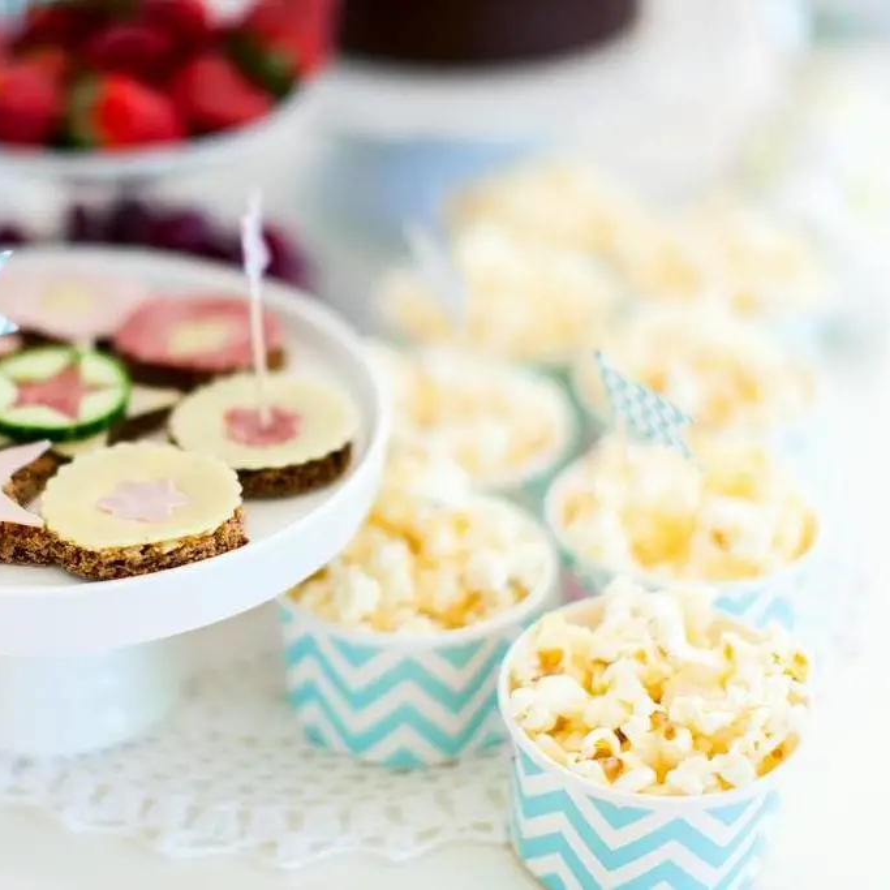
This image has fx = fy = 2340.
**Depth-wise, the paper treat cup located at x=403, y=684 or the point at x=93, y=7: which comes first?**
The paper treat cup located at x=403, y=684 is closer.

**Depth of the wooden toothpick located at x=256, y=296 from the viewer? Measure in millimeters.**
I'd say 737 mm.

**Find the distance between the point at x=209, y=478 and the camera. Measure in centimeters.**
That's 70.6 cm.

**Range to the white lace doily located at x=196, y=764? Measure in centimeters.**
About 74.3 cm from the camera.

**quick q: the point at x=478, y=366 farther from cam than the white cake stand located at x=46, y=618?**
Yes

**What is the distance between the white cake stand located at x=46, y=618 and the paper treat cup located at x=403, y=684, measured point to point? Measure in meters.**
Around 0.127 m.

